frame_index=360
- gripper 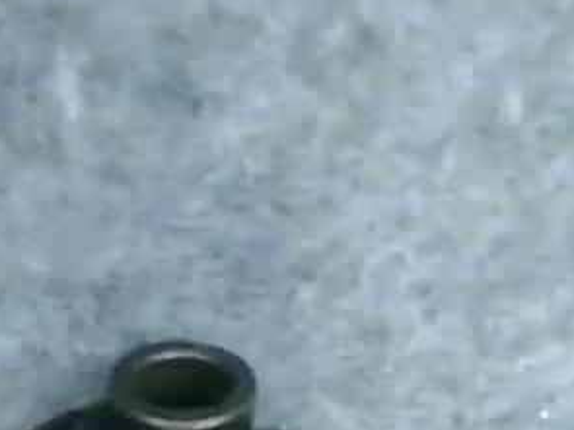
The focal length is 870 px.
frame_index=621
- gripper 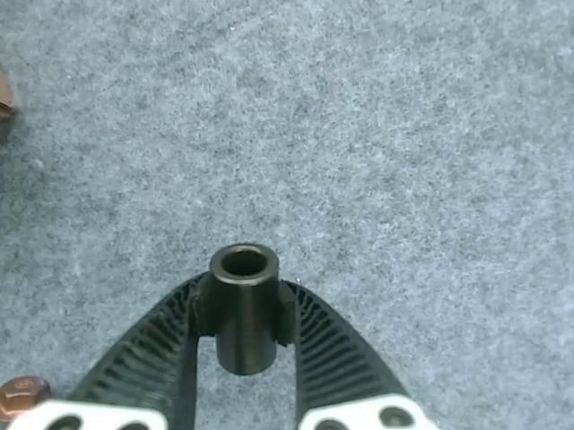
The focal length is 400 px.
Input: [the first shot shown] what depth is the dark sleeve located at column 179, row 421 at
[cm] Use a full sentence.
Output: Measured from the camera, the dark sleeve located at column 179, row 421 is 9.6 cm away.
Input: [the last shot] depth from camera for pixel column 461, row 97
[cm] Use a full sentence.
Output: In camera coordinates, pixel column 461, row 97 has a depth of 14.2 cm.
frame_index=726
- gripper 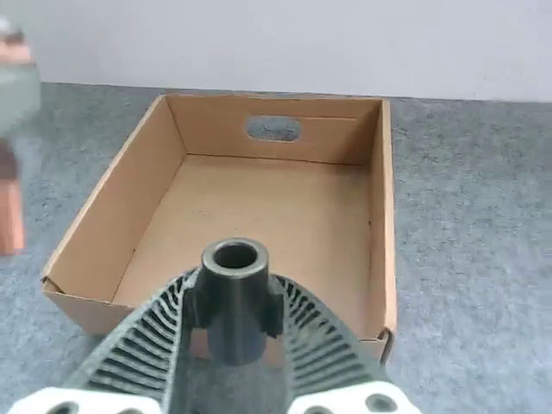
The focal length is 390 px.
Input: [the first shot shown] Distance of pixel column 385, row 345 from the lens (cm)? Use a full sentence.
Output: The z-distance from the camera to pixel column 385, row 345 is 9.5 cm.
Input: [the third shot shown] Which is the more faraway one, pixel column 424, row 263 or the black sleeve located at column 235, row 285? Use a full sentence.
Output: Measured from the camera, the farther of pixel column 424, row 263 and the black sleeve located at column 235, row 285 is pixel column 424, row 263.
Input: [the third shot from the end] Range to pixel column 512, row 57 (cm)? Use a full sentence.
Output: The image puts pixel column 512, row 57 at a depth of 8.0 cm.
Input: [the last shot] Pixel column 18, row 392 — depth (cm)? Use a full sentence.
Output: Looking through the camera, pixel column 18, row 392 is about 23.0 cm away.
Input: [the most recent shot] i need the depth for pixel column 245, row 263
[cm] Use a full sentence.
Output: The distance from the camera to pixel column 245, row 263 is 11.7 cm.
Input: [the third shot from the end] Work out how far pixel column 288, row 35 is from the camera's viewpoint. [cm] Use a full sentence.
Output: Pixel column 288, row 35 has a depth from the camera of 7.9 cm.
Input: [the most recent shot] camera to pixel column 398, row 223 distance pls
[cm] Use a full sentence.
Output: Along the camera's viewing axis, pixel column 398, row 223 is 29.6 cm out.
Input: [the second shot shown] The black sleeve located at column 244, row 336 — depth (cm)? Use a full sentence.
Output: The depth of the black sleeve located at column 244, row 336 is 11.1 cm.
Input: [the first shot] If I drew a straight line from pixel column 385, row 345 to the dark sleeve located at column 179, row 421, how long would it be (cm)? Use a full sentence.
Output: Measured in 3D, the distance from pixel column 385, row 345 to the dark sleeve located at column 179, row 421 is 2.4 cm.
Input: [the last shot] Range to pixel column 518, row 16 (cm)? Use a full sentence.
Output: The distance from the camera to pixel column 518, row 16 is 36.0 cm.
